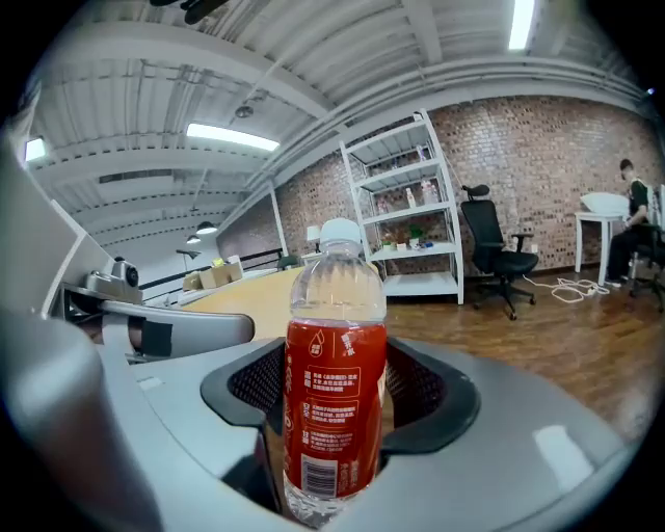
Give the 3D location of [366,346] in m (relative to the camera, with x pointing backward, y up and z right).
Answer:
(-0.084, -0.051, 0.018)

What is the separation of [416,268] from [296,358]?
89.46 inches

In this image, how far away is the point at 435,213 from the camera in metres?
1.730

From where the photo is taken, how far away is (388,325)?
4.422 feet

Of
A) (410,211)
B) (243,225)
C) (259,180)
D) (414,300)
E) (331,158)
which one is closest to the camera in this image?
(410,211)

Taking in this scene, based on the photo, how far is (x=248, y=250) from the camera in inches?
177.25

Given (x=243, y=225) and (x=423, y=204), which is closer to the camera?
(x=423, y=204)

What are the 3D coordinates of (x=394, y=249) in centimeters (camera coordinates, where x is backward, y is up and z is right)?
(-173.0, 12.0, 68.9)

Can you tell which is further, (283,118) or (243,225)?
(243,225)

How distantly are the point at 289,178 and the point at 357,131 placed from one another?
1.638 meters

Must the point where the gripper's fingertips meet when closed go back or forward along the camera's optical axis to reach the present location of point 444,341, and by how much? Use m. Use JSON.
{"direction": "forward", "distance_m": 0.826}

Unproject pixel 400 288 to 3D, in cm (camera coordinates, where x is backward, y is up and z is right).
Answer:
(-171.7, -32.8, 76.7)

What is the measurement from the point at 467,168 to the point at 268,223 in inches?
155.32

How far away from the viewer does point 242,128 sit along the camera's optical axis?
1.770 metres

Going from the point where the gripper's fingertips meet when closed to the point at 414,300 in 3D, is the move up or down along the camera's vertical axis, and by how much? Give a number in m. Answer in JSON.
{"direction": "down", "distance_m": 0.420}

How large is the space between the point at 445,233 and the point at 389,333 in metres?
1.432

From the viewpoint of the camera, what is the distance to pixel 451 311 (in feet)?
4.086

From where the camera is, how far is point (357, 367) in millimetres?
81

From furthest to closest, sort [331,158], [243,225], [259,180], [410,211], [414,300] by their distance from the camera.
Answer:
[243,225] > [259,180] > [331,158] > [414,300] > [410,211]

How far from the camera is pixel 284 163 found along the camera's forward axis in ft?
9.145

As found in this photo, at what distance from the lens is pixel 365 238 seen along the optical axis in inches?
66.39

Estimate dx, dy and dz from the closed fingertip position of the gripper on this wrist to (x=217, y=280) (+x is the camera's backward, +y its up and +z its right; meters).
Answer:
(-0.816, -0.084, -0.803)

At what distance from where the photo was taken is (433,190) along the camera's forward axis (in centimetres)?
133.7

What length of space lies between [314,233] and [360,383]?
1.942 metres

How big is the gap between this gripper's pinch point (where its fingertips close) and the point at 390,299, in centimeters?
193.7

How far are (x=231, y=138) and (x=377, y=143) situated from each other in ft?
5.600

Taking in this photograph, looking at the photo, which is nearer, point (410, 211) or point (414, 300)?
point (410, 211)
